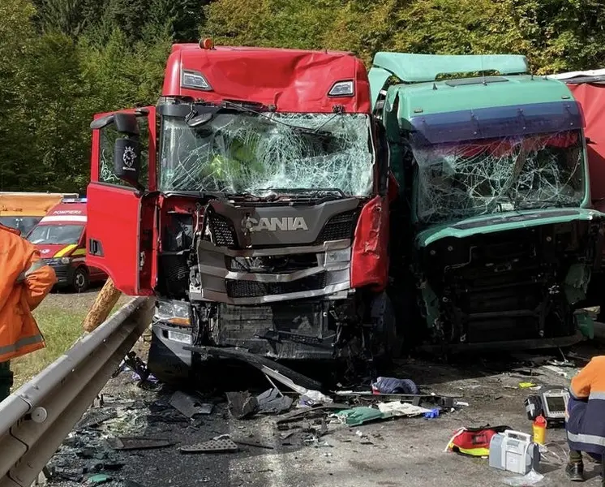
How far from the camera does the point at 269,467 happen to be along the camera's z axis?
4.74m

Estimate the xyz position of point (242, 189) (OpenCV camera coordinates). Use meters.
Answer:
(-0.52, -0.47, 6.41)

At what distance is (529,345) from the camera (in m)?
7.82

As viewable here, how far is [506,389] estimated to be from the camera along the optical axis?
7012 mm

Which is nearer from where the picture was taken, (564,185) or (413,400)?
(413,400)

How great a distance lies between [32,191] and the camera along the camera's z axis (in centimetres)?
3083

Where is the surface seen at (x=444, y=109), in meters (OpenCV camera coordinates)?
(1.52, -1.42, 7.87)

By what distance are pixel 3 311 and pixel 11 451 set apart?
3.74 feet

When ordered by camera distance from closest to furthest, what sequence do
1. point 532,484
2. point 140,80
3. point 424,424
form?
point 532,484, point 424,424, point 140,80

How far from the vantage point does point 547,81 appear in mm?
8133

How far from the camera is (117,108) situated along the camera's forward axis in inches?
1366

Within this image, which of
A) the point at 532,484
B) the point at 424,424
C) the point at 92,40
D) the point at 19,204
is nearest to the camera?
the point at 532,484

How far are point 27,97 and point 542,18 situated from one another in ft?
75.3

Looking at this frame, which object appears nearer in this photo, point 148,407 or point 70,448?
point 70,448

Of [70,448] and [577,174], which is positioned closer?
[70,448]

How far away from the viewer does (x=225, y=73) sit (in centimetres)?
679

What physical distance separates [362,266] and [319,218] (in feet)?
1.83

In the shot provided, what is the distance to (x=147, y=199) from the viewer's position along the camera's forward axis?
6.25m

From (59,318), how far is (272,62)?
19.8ft

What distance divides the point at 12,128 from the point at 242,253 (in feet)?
88.5

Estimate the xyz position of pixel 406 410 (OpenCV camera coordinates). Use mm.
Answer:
(842, 1347, 5969)

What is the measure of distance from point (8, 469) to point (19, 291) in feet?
4.45

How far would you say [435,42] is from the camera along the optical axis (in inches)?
730
